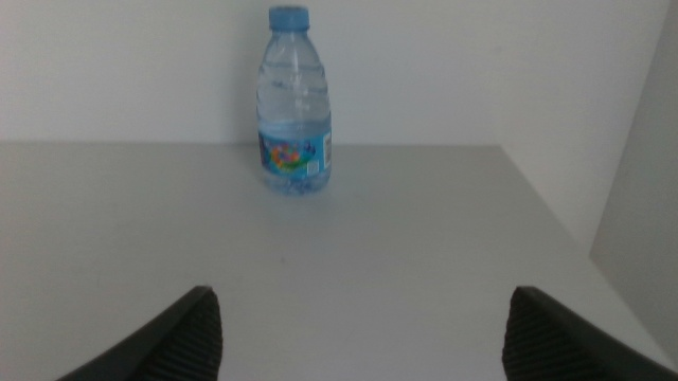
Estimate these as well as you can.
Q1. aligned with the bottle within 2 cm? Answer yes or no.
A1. No

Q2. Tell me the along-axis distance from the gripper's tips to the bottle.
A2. ~29.9 cm

